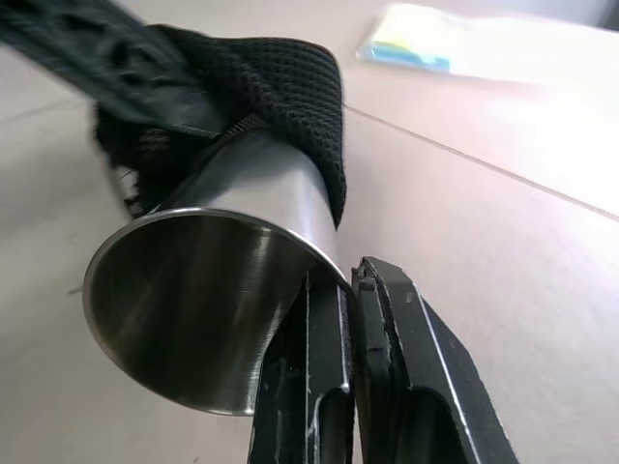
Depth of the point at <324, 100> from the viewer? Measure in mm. ~124 mm
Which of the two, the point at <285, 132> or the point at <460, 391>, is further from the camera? The point at <285, 132>
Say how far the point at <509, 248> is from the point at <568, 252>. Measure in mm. ~31 mm
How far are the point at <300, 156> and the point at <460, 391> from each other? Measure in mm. ~70 mm
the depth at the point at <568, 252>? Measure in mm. ~193 mm
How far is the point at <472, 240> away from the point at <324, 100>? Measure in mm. ~117 mm
